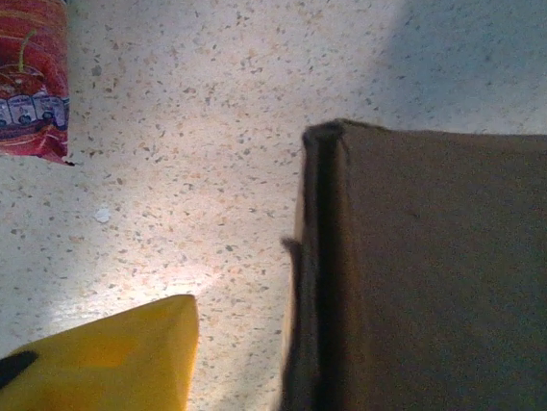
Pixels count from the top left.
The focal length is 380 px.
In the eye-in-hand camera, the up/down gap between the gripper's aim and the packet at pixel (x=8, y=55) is 5.2 cm up.
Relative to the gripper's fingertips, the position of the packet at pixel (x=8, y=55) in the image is higher.
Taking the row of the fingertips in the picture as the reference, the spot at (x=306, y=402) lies below it.
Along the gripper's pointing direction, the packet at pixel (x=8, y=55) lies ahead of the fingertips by 7.1 cm.
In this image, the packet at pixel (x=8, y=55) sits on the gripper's left.
